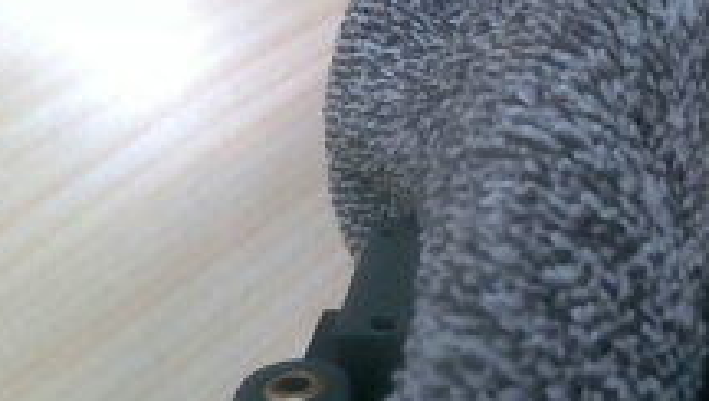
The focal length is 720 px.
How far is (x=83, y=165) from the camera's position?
0.208 m

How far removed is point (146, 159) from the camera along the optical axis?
0.683 ft

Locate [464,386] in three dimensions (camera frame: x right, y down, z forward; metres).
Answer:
(0.010, 0.016, 0.062)

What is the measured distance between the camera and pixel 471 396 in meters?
0.061

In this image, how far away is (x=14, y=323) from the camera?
0.179 meters

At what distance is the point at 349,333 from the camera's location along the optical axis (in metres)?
0.078

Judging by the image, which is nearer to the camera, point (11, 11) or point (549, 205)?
point (549, 205)

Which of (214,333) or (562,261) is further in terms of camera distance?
(214,333)

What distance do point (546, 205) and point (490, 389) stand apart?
1.8 centimetres

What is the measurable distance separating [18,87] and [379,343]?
0.618 ft

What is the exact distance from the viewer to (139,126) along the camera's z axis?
21.6cm

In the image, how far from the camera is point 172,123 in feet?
0.709

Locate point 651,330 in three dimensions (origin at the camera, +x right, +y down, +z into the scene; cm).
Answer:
(2.8, 1.2, 6.3)

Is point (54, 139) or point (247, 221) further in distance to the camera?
point (54, 139)

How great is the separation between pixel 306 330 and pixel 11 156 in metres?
0.100

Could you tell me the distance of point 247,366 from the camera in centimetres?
16.8

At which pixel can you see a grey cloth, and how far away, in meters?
(589, 162), 0.068 meters
